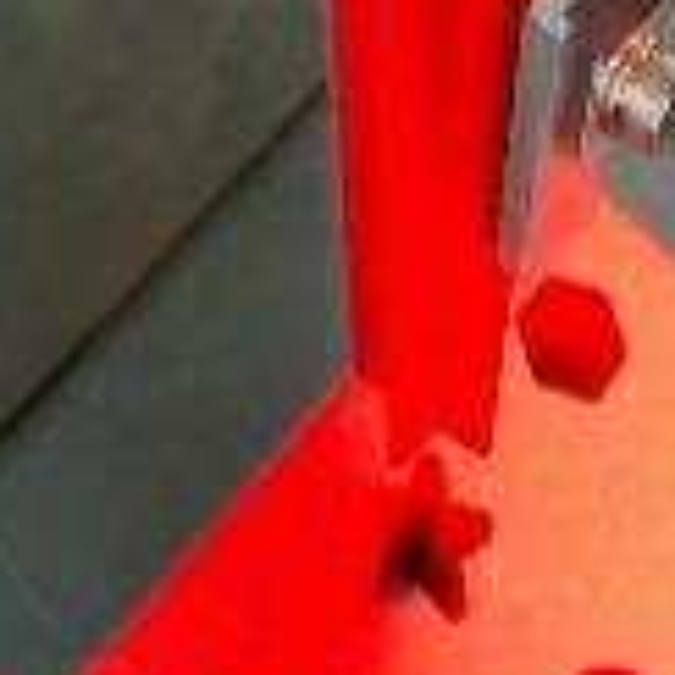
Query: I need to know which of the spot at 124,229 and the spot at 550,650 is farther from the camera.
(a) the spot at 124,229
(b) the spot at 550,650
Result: (a) the spot at 124,229
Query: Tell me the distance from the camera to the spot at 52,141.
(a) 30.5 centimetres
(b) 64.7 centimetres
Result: (a) 30.5 centimetres
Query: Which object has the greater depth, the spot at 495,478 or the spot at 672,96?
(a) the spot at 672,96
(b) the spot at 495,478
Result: (b) the spot at 495,478
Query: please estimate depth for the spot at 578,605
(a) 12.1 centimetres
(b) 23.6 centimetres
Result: (b) 23.6 centimetres
